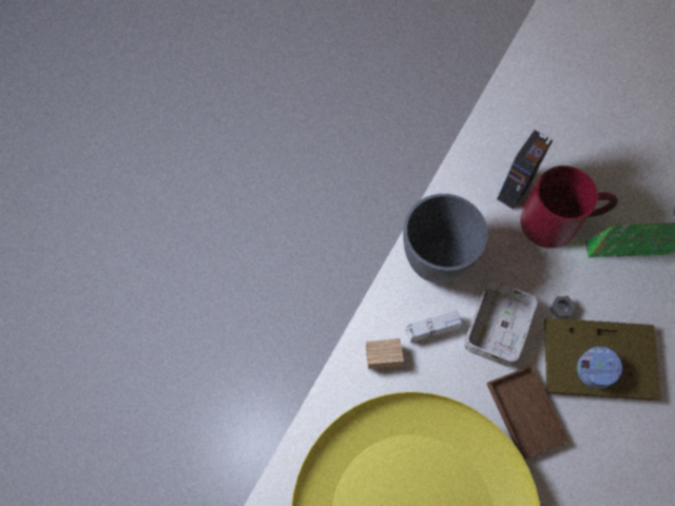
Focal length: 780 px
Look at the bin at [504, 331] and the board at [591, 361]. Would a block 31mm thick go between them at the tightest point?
no
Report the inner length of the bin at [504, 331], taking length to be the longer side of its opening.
about 87mm
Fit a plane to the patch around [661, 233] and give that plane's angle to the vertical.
about 0°
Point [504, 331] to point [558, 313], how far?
about 70mm
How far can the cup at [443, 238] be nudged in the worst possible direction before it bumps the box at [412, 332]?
about 37mm
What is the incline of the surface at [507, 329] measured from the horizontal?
about 0°
